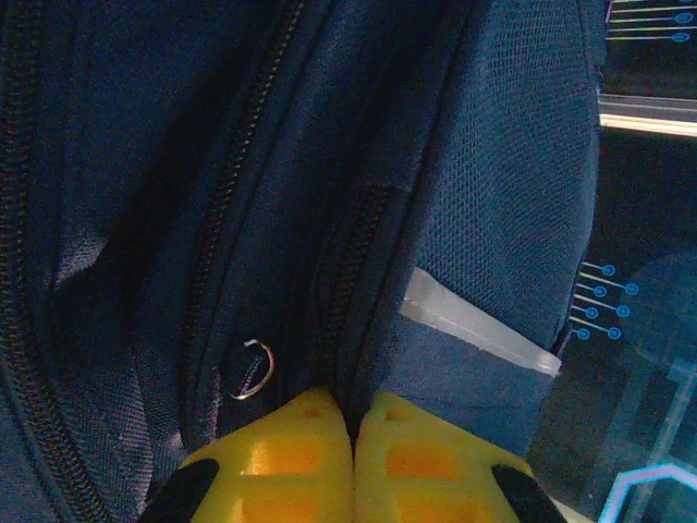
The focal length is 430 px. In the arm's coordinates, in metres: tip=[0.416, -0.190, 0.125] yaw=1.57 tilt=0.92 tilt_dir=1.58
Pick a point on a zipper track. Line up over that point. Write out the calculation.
Zipper track: pixel (25, 373)
Where the gripper would land: (284, 374)
Gap right in the image ≈ -0.043 m
Gap up in the image ≈ 0.017 m
Image right, in the arm's axes = (cos(yaw), sin(yaw)) = (cos(1.57), sin(1.57)) = (0.001, 1.000)
Image up, in the arm's axes = (-sin(yaw), cos(yaw)) = (-1.000, 0.001)
Move = gap right · image right + gap up · image up = -0.043 · (0.001, 1.000) + 0.017 · (-1.000, 0.001) = (-0.017, -0.043) m
New position = tip + move = (0.416, -0.190) + (-0.017, -0.043) = (0.399, -0.233) m
Length of the move = √((-0.017)² + (-0.043)²) = 0.046 m
Already lined up (within 0.02 m)? 0.046 ≥ 0.02, so no
